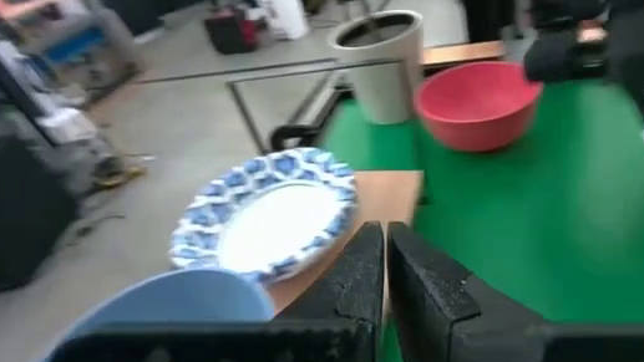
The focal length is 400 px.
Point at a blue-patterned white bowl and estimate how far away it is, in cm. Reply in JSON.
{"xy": [267, 215], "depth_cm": 43.7}
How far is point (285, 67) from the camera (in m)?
3.366
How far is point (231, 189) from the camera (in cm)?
44.4
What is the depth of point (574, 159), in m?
0.454
